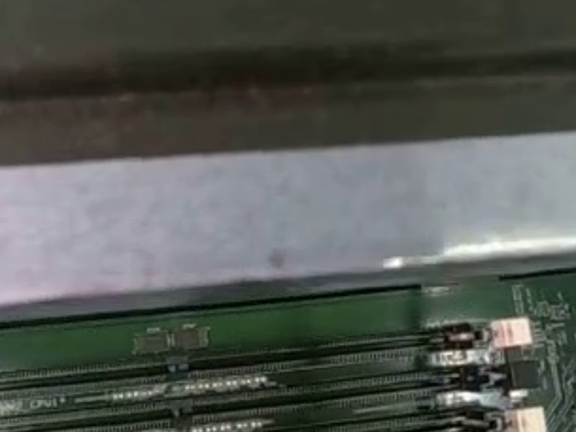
**If you stretched a string from point [452, 300] straight to point [48, 398], how long would it be?**
about 10.3 cm

**How far away from the viewer does point [53, 361] sit?**
about 17.6 cm

**Measure how far point [53, 361] and point [288, 332] are from each other.**
about 5.7 cm

**distance camera point [288, 332]**
about 18.6 cm

**What's the depth of point [452, 300] in this frame?**
about 19.4 cm

**If I'm looking through this camera, how far away is point [133, 414]?**
about 17.7 cm

**distance from camera to point [48, 398]?**
about 17.4 cm

